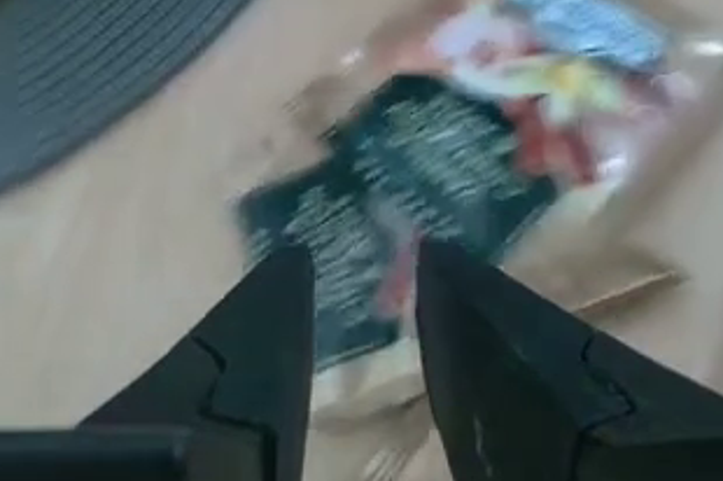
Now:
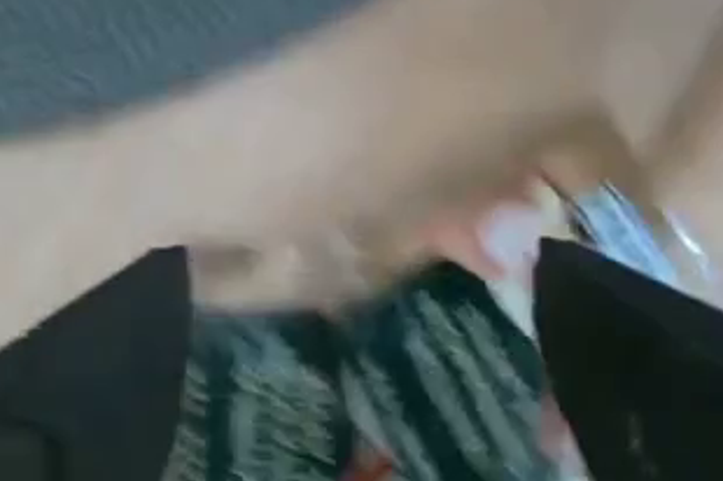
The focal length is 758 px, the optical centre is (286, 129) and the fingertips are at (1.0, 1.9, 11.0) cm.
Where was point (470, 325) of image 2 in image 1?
[433, 111]
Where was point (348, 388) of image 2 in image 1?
[365, 199]
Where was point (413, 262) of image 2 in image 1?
[379, 87]
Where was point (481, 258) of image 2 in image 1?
[434, 60]
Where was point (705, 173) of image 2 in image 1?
out of view
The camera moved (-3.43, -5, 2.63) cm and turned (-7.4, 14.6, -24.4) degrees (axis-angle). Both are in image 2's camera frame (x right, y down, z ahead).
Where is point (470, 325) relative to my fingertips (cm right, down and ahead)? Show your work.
Same point in image 1: (433, 111)
Lens distortion: small
With the camera's turn undone = (433, 111) rotated by (7.4, -14.6, 24.4) degrees = (259, 37)
Disparity in y = 37 - 325 = -288 px
Pixels from centre = 37 - 129 = -92 px
Depth = (focal length * move down - pixels from centre * move ahead) / disparity = (758 * (-5) - (-92) * 2.63) / (-288) = (-3790 - (-241.96)) / (-288) = -3548.04 / (-288) = 12.3 cm
Right of the camera = (x - centre x) * depth / focal length = (470 - 286) * 12.3 / 758 = 3.0 cm
Down from the camera = (y - centre y) * depth / focal length = (325 - 129) * 12.3 / 758 = 3.2 cm
From the fingertips = (right, down, depth) - fingertips = (3.0, 3.2, 12.3) - (1.0, 1.9, 11.0) = (2.0, 1.3, 1.3) cm
Between the fingers? maybe
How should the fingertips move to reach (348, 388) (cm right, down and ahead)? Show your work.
Same point in image 1: (365, 199)
Lens distortion: small
With the camera's turn undone = (365, 199) rotated by (7.4, -14.6, 24.4) degrees = (161, 89)
Disparity in y = 89 - 388 = -299 px
Pixels from centre = 89 - 129 = -40 px
Depth = (focal length * move down - pixels from centre * move ahead) / disparity = (758 * (-5) - (-40) * 2.63) / (-299) = (-3790 - (-105.2)) / (-299) = -3684.8 / (-299) = 12.3 cm
Right of the camera = (x - centre x) * depth / focal length = (348 - 286) * 12.3 / 758 = 1.0 cm
Down from the camera = (y - centre y) * depth / focal length = (388 - 129) * 12.3 / 758 = 4.2 cm
From the fingertips = (right, down, depth) - fingertips = (1.0, 4.2, 12.3) - (1.0, 1.9, 11.0) = (0.0, 2.3, 1.3) cm
Between the fingers? no
